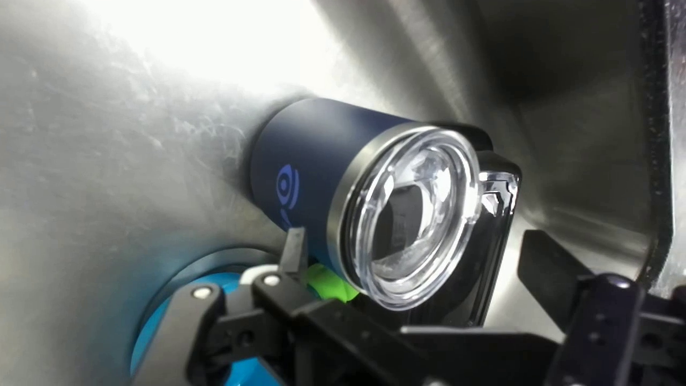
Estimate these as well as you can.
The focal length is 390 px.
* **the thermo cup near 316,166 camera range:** 17.8 cm
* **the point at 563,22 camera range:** 23.8 cm
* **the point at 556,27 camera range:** 24.4 cm
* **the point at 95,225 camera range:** 19.6 cm
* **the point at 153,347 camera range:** 8.7 cm
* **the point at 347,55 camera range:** 25.3 cm
